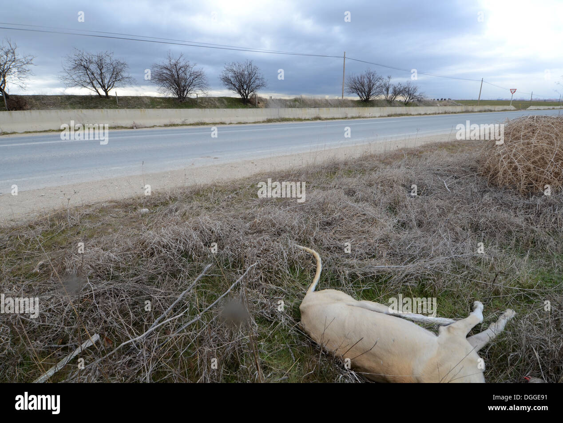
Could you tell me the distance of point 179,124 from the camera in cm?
1876

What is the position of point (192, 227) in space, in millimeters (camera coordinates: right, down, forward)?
(-1081, 189, 3816)

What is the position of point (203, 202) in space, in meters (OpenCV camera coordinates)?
(-1.25, -0.15, 5.01)

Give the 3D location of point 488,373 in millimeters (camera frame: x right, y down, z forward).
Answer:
(1547, 1209, 2342)

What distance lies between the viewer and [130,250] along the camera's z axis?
343 centimetres

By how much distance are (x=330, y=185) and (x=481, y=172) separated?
3.03 m

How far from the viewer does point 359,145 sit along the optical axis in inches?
432

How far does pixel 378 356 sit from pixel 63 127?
58.7 feet

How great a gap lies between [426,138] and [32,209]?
13097 millimetres

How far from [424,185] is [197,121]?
16.5 metres

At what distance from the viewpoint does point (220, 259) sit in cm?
348

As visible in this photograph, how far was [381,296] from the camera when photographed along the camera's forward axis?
314cm

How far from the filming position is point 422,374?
2.09 meters

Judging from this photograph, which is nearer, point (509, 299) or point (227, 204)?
point (509, 299)

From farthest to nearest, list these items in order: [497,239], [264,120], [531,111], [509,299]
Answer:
[531,111]
[264,120]
[497,239]
[509,299]

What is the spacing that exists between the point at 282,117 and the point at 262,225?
776 inches

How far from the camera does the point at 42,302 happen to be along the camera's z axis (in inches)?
107

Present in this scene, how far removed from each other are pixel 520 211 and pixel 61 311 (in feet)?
19.7

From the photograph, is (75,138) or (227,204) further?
(75,138)

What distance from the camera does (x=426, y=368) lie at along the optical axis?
2.13 m

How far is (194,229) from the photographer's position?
12.5 ft

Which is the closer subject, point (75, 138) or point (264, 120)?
point (75, 138)

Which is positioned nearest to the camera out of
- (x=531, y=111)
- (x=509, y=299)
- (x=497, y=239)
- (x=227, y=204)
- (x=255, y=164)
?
(x=509, y=299)
